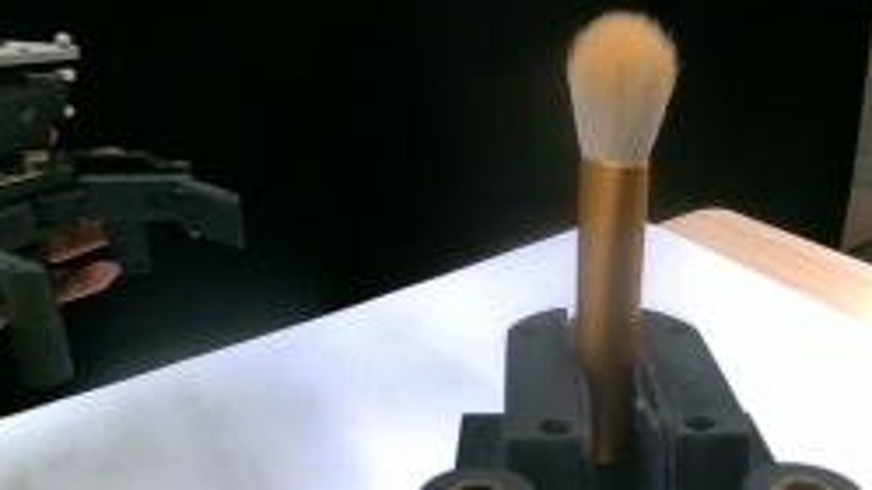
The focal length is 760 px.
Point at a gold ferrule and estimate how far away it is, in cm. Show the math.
Pixel: (611, 180)
Edges: (606, 463), (613, 162)
Apparent size = √((613 - 606)² + (463 - 162)²) = 301 px
True size ≈ 3.5 cm
Depth = focal length × true size / apparent size = 760 × 3.5 / 301 = 8.8 cm
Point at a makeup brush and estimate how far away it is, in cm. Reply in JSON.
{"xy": [621, 57], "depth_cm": 7.8}
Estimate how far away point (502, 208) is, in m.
1.296
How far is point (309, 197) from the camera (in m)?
1.100
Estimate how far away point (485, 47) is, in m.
1.181
